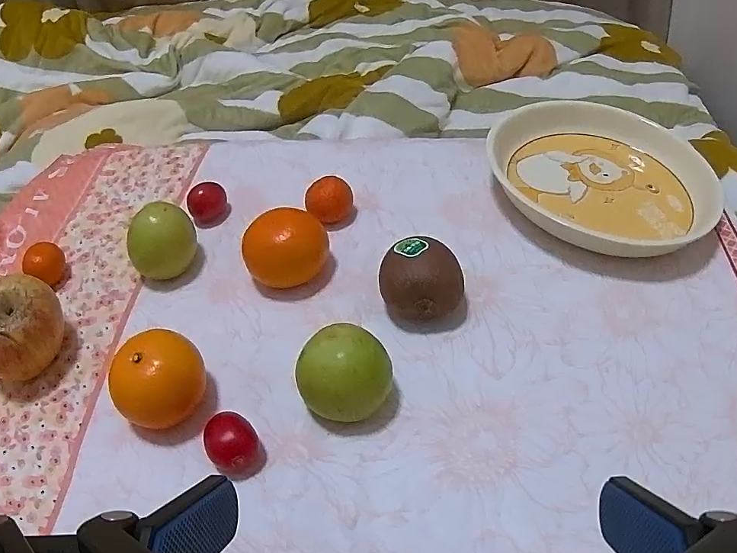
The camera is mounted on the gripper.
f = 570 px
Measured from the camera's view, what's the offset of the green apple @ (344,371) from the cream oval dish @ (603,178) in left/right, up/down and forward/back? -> Left 0.198m, down 0.159m, back 0.161m
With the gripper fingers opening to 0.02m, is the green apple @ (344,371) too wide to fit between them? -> Yes
